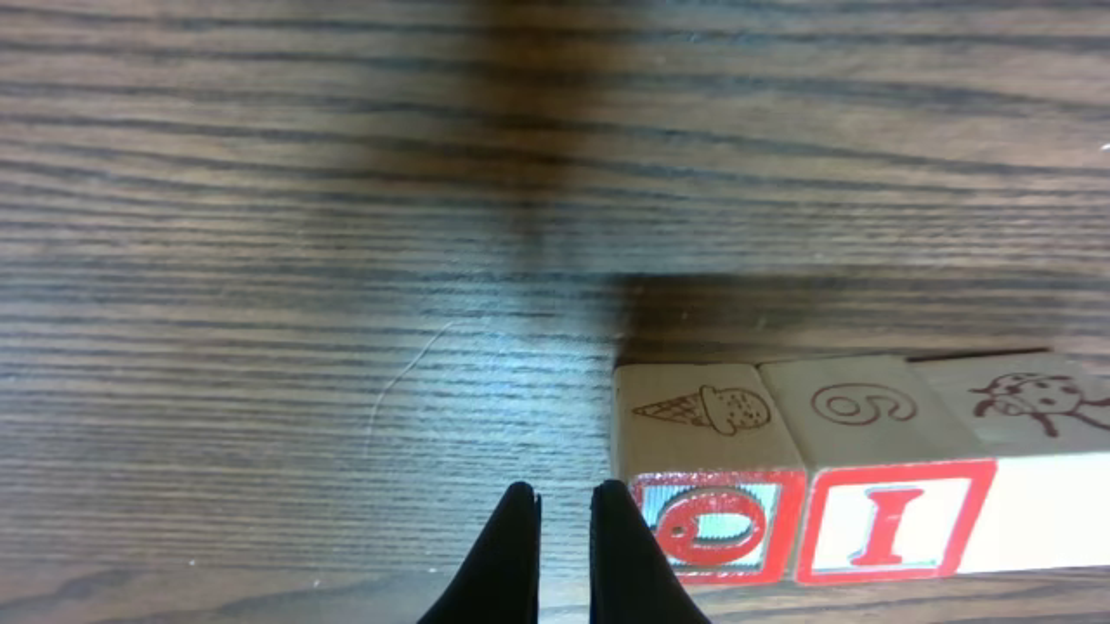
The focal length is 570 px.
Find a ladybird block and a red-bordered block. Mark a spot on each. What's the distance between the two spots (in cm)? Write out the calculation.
Ladybird block: pixel (1027, 399), depth ~ 10.1 cm
Red-bordered block: pixel (722, 517), depth ~ 9.4 cm
Offset in the image plane ~ 6.0 cm
Depth offset = 10.1 - 9.4 = 0.7 cm
Total distance = sqrt(offset in the image plane**2 + depth offset**2) = sqrt(6.0**2 + 0.7**2) = 6.0 cm
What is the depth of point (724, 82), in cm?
9.0
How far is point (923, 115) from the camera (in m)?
0.092
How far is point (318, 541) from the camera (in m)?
0.145
